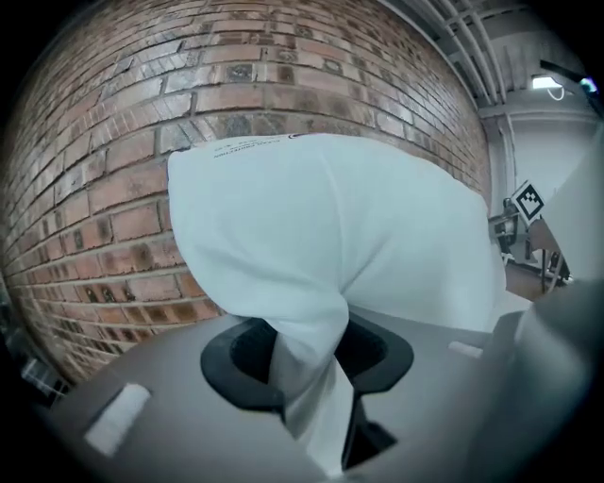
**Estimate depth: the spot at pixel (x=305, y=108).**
Depth: 20.0 centimetres.

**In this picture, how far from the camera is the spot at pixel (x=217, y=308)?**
Depth: 22.4 centimetres.

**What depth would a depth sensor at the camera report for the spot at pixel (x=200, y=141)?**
The depth is 16.1 centimetres.

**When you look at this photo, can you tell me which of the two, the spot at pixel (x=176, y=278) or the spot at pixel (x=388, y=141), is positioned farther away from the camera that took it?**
The spot at pixel (x=388, y=141) is the farther one.

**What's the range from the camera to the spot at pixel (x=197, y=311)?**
It's about 21.1 centimetres away.

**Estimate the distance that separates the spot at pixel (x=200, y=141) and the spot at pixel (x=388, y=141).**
About 38.5 centimetres.

